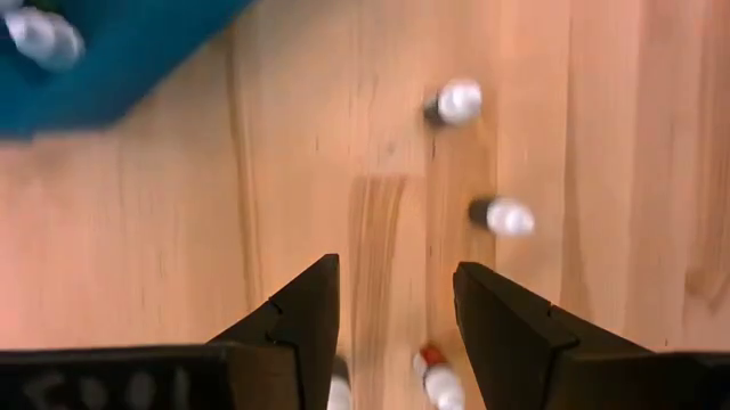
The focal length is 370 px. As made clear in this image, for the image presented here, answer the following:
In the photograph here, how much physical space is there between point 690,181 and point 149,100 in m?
0.321

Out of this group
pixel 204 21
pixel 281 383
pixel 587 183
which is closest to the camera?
pixel 281 383

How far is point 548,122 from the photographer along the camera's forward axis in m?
0.215

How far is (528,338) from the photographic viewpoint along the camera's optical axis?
0.068 m

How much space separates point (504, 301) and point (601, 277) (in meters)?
0.195

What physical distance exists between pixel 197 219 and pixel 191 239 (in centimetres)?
1.1

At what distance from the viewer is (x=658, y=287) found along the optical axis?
0.238 metres

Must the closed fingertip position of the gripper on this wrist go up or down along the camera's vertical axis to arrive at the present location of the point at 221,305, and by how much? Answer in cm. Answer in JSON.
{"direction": "down", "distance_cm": 3.3}

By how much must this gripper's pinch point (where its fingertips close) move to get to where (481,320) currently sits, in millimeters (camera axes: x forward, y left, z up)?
(-23, -17, -7)

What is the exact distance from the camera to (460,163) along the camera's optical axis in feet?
0.685

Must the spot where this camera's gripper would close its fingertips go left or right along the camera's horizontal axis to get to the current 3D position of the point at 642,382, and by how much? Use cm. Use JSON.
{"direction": "right", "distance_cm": 2.4}

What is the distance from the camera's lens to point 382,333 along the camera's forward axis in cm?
21.2

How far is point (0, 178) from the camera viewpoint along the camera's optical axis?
0.174 m

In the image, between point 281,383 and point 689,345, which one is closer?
point 281,383

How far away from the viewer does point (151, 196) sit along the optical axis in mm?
185

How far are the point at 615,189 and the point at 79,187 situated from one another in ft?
0.979

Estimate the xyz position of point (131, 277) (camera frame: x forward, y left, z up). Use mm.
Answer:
(188, 121, -35)

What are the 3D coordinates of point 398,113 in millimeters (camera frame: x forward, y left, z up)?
(201, -17, 52)

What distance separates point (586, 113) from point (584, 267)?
0.094 metres

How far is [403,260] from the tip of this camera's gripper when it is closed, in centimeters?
10.1

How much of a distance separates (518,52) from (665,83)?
100 mm

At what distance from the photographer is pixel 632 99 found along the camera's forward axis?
222 millimetres

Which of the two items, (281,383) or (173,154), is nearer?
(281,383)

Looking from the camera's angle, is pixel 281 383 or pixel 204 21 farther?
pixel 204 21

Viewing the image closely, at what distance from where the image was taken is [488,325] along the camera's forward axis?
8.3cm

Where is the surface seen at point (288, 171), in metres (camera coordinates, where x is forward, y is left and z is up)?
(0.195, 0.042, 0.020)

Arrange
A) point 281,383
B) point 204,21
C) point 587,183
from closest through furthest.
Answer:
point 281,383, point 204,21, point 587,183
